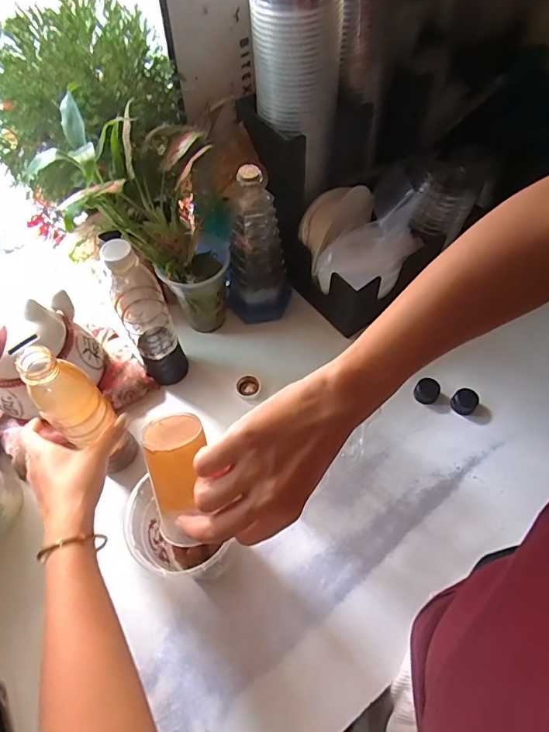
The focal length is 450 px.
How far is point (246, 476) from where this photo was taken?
269mm

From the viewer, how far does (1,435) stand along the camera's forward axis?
0.548 metres

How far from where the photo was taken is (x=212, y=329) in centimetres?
63.5

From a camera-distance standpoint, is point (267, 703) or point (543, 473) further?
point (543, 473)

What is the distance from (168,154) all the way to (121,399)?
294 mm

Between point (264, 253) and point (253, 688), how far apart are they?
472 millimetres

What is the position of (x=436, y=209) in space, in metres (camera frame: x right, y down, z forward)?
(0.205, -0.198, 0.572)

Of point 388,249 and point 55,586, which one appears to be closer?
point 55,586

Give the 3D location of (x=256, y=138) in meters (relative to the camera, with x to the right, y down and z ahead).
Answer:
(-0.021, -0.265, 0.526)

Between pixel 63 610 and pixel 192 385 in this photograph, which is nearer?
pixel 63 610

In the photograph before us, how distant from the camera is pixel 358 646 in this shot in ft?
1.445

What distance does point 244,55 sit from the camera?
21.33 inches

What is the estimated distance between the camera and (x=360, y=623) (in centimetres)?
45.1

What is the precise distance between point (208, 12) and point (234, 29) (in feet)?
0.122

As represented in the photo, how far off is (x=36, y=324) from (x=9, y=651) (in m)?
0.336

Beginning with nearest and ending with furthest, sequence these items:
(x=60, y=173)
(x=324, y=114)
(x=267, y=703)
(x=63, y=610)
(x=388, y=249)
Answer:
(x=63, y=610) < (x=267, y=703) < (x=60, y=173) < (x=324, y=114) < (x=388, y=249)

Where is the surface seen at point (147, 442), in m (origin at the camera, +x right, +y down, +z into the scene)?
(-0.086, 0.052, 0.303)

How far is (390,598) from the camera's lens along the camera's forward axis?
463 millimetres

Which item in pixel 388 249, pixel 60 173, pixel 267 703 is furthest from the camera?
pixel 388 249

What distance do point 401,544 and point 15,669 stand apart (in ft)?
1.332

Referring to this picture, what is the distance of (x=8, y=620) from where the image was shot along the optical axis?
461mm

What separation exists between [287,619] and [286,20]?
597mm

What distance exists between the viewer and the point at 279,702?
42.2 centimetres
